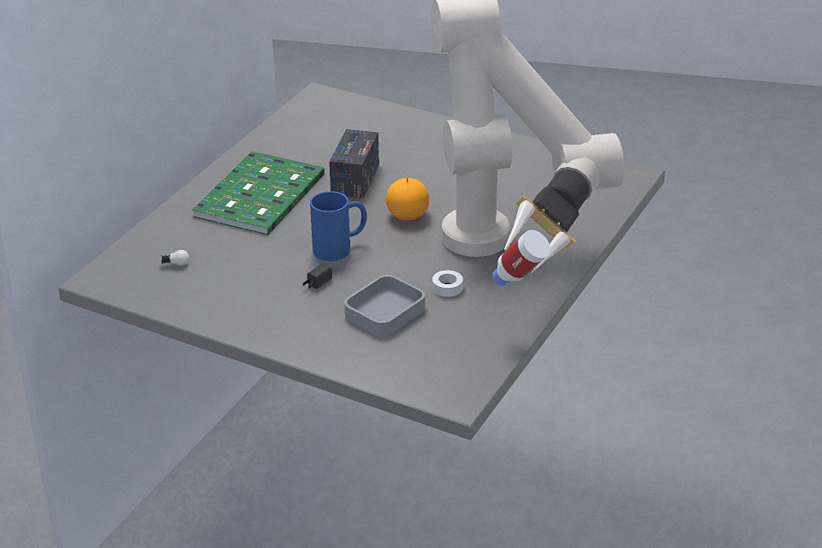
<question>Please tell me the depth of the surface at column 719, row 259 as seen from the camera. [centimeters]</question>
<answer>403 centimetres.</answer>
<question>Is the bulb located at column 176, row 258 more in the foreground than the surface at column 646, row 437? Write 1 for yes and 0 for no.</question>
<answer>1</answer>
<question>How far is the book located at column 259, row 193 located from the plug located at column 318, row 276? [centimeters]</question>
<answer>32 centimetres.</answer>
<question>What depth does the camera see the book located at column 259, row 193 at? [centimeters]</question>
<answer>287 centimetres.</answer>
